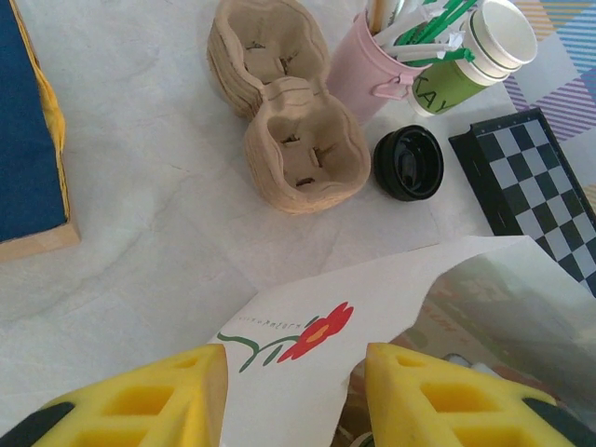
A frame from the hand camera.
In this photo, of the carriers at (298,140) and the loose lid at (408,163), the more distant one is the loose lid.
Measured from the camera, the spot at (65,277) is three hundred millimetres away.
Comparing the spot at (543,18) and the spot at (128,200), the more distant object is the spot at (543,18).
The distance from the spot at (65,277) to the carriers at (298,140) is two hundred forty-six millimetres.
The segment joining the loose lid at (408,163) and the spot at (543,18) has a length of four hundred thirty-six millimetres.
